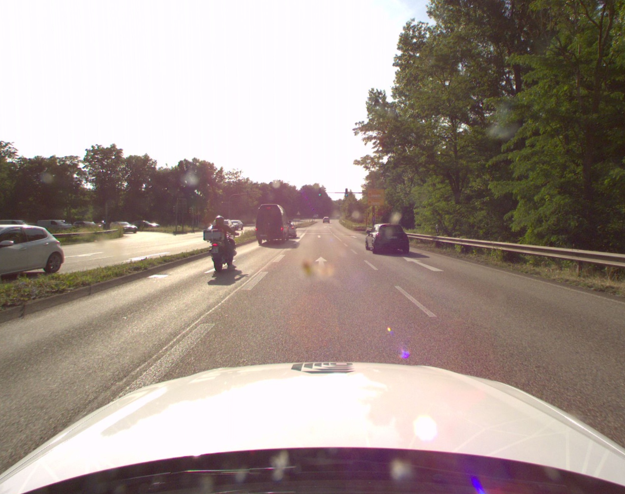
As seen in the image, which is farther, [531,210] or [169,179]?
[169,179]

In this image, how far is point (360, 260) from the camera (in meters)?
15.2

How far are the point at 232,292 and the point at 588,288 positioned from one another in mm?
7789

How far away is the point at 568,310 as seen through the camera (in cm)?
632

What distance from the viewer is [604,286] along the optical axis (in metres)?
8.04

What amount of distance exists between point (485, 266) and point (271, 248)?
42.9 feet

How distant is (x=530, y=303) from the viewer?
6.90 m

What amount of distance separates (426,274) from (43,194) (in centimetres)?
7619

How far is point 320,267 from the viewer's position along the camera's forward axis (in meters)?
12.9

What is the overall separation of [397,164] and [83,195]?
6493 cm

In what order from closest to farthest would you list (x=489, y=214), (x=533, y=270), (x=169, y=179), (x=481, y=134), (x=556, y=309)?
1. (x=556, y=309)
2. (x=533, y=270)
3. (x=489, y=214)
4. (x=481, y=134)
5. (x=169, y=179)

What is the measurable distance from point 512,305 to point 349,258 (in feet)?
29.9

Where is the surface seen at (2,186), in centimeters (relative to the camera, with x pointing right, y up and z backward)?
(-5995, 1169, -7268)

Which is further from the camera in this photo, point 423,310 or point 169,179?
point 169,179

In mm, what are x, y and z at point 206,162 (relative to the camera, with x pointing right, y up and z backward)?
(-22569, 17779, -78788)

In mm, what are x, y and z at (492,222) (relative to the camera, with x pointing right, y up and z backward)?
(11166, 1517, -23005)

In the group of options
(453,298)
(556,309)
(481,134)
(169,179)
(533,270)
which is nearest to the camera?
(556,309)

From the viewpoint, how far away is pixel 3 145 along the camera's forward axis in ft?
232

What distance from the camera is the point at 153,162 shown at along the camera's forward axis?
74.1 m

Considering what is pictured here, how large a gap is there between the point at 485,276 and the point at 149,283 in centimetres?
904

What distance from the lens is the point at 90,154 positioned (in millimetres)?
70854

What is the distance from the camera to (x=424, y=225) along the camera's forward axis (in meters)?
32.5

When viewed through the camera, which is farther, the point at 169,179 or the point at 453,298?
the point at 169,179
